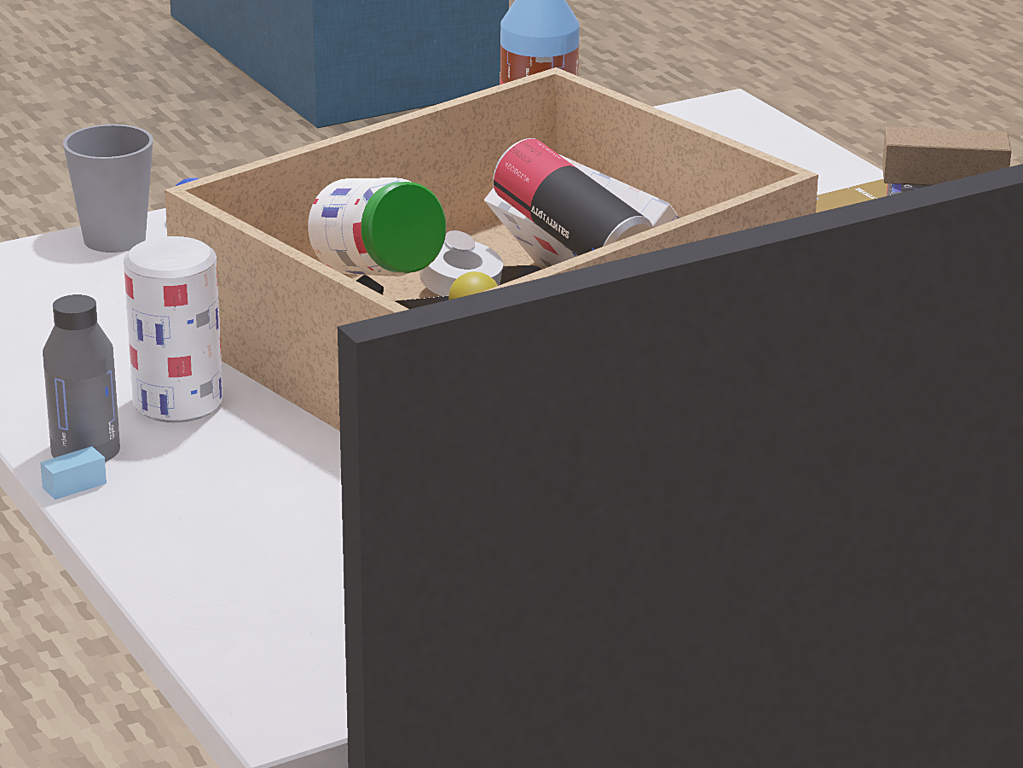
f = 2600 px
What distance is the block seen at <73, 473> from the camera at?
Answer: 5.9 ft
Which has more distance from the camera: the spot at pixel <118, 125> or the box seen at <941, 154>?
Answer: The spot at pixel <118, 125>
The spot at pixel <47, 349> and the spot at pixel <954, 596>: which of them is farther from the lens?
Answer: The spot at pixel <47, 349>
Estimate the distance from the camera to the spot at pixel <755, 713>.
Answer: 4.8 ft
Please tell me the depth of the spot at pixel <943, 393> as seen from the camera.
Answer: 4.7 ft
